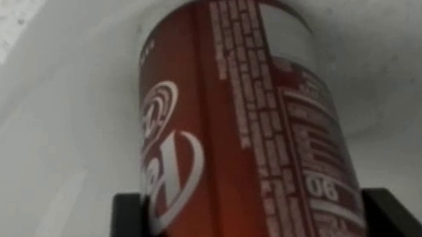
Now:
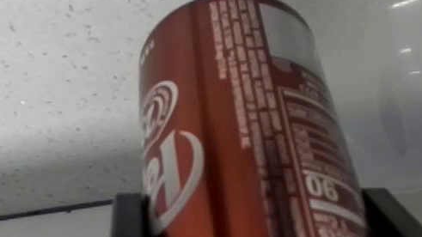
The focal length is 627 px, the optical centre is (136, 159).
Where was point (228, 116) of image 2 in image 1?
moved
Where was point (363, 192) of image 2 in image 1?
on the gripper
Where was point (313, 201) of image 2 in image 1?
moved
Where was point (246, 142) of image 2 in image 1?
moved
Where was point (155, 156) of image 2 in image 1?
moved
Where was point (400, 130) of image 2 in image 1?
out of view
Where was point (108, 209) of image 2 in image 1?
out of view
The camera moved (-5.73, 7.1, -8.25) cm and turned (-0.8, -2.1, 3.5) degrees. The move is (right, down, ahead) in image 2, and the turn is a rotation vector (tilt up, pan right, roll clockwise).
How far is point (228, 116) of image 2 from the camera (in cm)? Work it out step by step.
Same point in image 1: it moved, so can't triangulate
Depth ≈ 15.3 cm
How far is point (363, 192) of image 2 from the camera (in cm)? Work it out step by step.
Same point in image 1: it moves with the camera, so can't triangulate
Depth ≈ 15.9 cm
